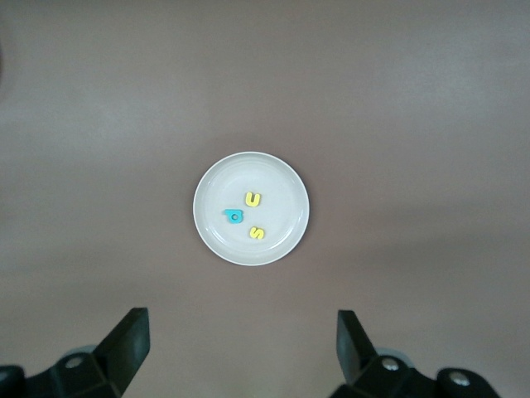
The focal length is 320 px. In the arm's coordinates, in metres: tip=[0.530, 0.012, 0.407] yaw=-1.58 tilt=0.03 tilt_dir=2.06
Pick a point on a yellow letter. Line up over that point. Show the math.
Yellow letter: at (252, 202)
Going straight down, the gripper lands at: (265, 203)
Error right in the picture: about -0.022 m
Error up in the picture: about 0.003 m
Picture right, in the arm's axes = (cos(yaw), sin(yaw)) = (cos(-1.58), sin(-1.58)) = (-0.009, -1.000)
Picture up, in the arm's axes = (-sin(yaw), cos(yaw)) = (1.000, -0.009)
Move = error right * picture right + error up * picture up = -0.022 * (-0.009, -1.000) + 0.003 * (1.000, -0.009) = (0.003, 0.022) m
Goal = tip + move = (0.530, 0.012) + (0.003, 0.022) = (0.533, 0.034) m
Length of the move = sqrt(0.003^2 + 0.022^2) = 0.022 m
Lined up before moving (within 0.02 m)? 0.022 >= 0.02, so no
